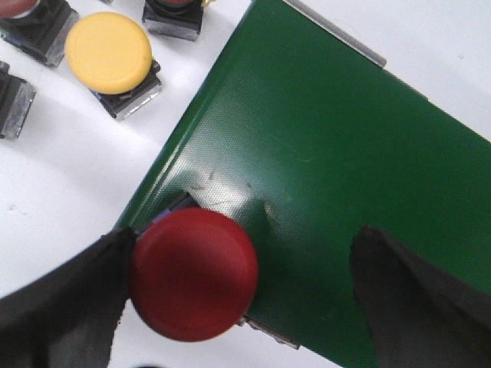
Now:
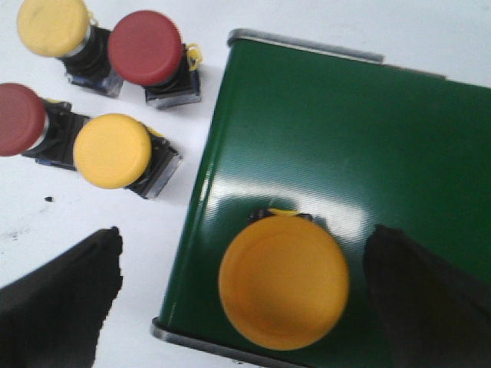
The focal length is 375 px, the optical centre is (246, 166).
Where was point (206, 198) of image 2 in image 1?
[190, 133]
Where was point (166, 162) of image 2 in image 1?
[149, 87]
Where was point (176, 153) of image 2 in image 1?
[159, 83]
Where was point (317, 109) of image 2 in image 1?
[316, 87]
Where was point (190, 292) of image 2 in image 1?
[147, 217]
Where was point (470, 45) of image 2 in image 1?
[441, 83]
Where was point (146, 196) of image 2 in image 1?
[116, 115]
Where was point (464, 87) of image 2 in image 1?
[438, 113]
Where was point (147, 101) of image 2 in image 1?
[144, 19]
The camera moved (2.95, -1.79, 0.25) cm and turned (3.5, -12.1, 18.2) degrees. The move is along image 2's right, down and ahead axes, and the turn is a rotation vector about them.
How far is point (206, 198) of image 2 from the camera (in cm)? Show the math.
Same point in image 1: (190, 133)
Lens distortion: small
Corrected for the turn = (190, 133) rotated by (-3.5, 12.1, -18.2) degrees = (265, 162)
Disparity in x = 265 − 206 = 59 px
Pixels from centre = 265 − 246 = 19 px
Depth = (focal length × move right − pixels from centre × move ahead) / disparity = (375 × 2.95 − 19 × 0.25) / 59 = (1106.25 − 4.75) / 59 = 1101.5 / 59 = 18.7 cm
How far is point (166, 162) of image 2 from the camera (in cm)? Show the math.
Same point in image 1: (149, 87)
Lens distortion: small
Corrected for the turn = (149, 87) rotated by (-3.5, 12.1, -18.2) degrees = (214, 133)
Disparity in x = 214 − 166 = 48 px
Pixels from centre = 214 − 246 = -32 px
Depth = (focal length × move right − pixels from centre × move ahead) / disparity = (375 × 2.95 − (-32) × 0.25) / 48 = (1106.25 − (-8)) / 48 = 1114.25 / 48 = 23.2 cm
